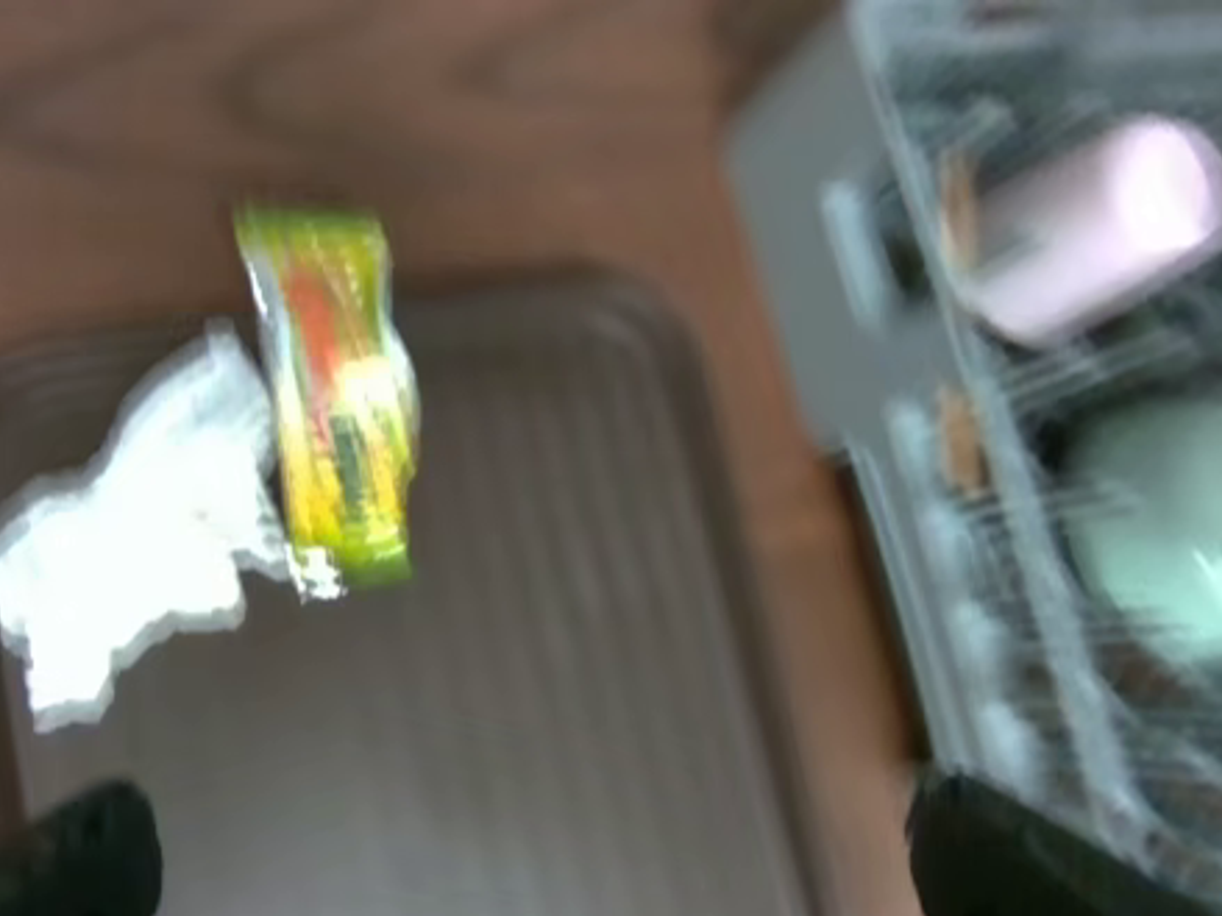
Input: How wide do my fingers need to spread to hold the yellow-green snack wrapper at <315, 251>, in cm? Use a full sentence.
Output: Edge to edge, the yellow-green snack wrapper at <315, 251> spans 5.5 cm.
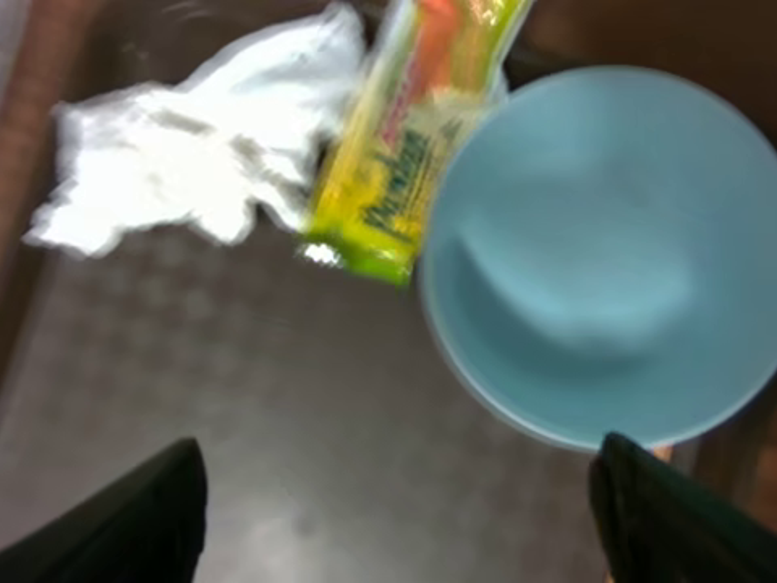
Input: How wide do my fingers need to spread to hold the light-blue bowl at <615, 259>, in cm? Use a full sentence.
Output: Edge to edge, the light-blue bowl at <615, 259> spans 12.0 cm.
